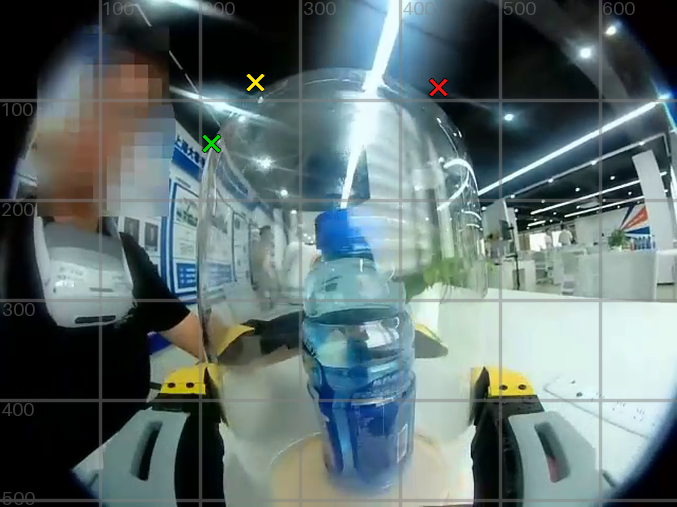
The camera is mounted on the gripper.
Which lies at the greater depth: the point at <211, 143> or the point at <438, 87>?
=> The point at <211, 143>.
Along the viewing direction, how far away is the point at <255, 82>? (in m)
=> ~1.68 m.
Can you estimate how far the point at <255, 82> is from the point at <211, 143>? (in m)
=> ~1.02 m.
